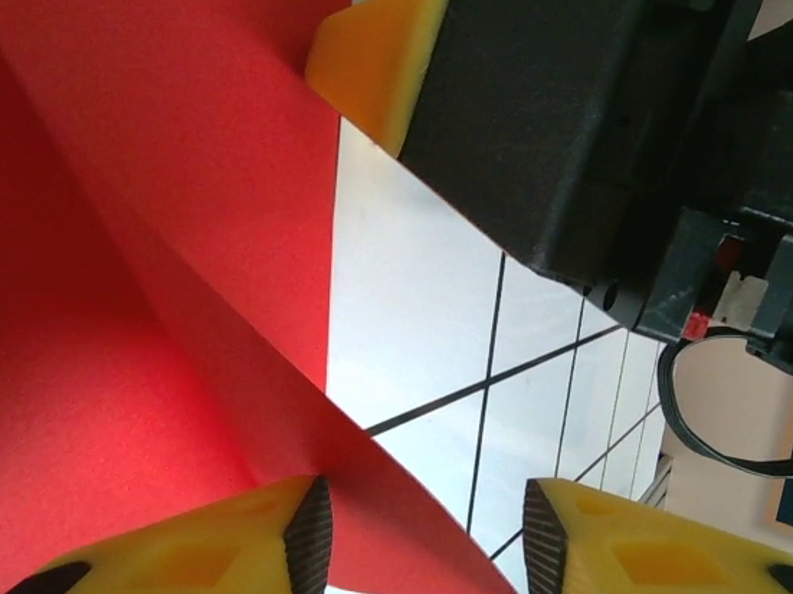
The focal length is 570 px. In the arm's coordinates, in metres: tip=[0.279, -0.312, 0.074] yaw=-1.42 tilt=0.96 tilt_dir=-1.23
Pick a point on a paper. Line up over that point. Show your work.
Paper: pixel (134, 235)
Going straight down, the gripper lands at: (199, 397)
Error right in the picture ≈ -0.009 m
Error up in the picture ≈ 0.039 m
Picture right, in the arm's axes = (cos(yaw), sin(yaw)) = (cos(-1.42), sin(-1.42)) = (0.150, -0.989)
Picture up, in the arm's axes = (-sin(yaw), cos(yaw)) = (0.989, 0.150)
Move = error right × picture right + error up × picture up = -0.009 × (0.150, -0.989) + 0.039 × (0.989, 0.150) = (0.037, 0.015) m
New position = tip + move = (0.279, -0.312) + (0.037, 0.015) = (0.316, -0.297) m
Length of the move = √(0.037² + 0.015²) = 0.040 m
Already lined up (within 0.02 m)? 0.040 ≥ 0.02, so no
